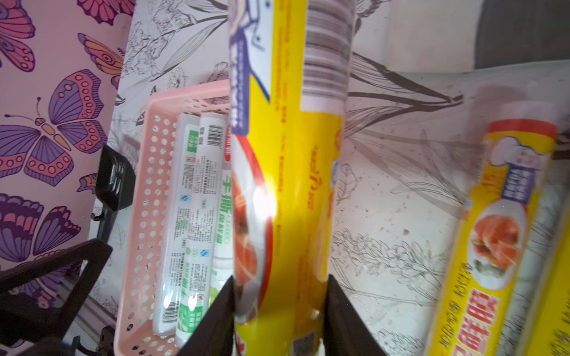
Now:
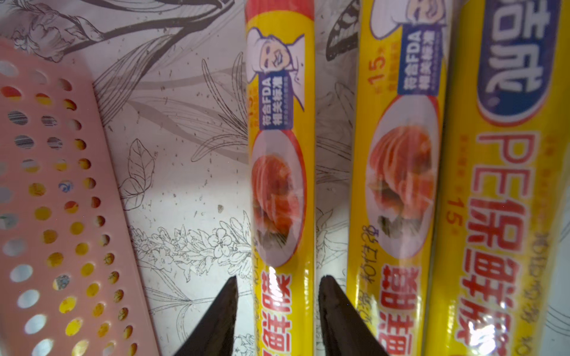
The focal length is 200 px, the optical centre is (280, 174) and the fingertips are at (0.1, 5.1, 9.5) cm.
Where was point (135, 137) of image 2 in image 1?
[346, 162]
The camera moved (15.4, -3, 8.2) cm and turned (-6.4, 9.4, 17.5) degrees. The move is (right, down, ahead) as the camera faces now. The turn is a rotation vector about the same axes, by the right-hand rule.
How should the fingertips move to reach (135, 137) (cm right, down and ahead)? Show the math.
Same point in image 1: (346, 162)
Lens distortion: small
With the camera's turn undone = (346, 162) rotated by (6.4, -9.4, -17.5) degrees = (303, 126)
Disparity in x = 303 - 135 = 168 px
Pixels from centre = 303 - 280 = 23 px
Depth = (focal length × move right - pixels from centre × move ahead) / disparity = (200 × 15.4 - 23 × 8.2) / 168 = (3080 - 188.6) / 168 = 2891.4 / 168 = 17.2 cm
Right of the camera ≈ -12.5 cm
Down from the camera ≈ -3.0 cm
Offset = (right, down, depth) - fingertips = (-12.5, -3.0, 17.2) - (0.1, 5.1, 9.5) = (-12.6, -8.1, 7.7) cm
Is that point where the fingertips would close? no
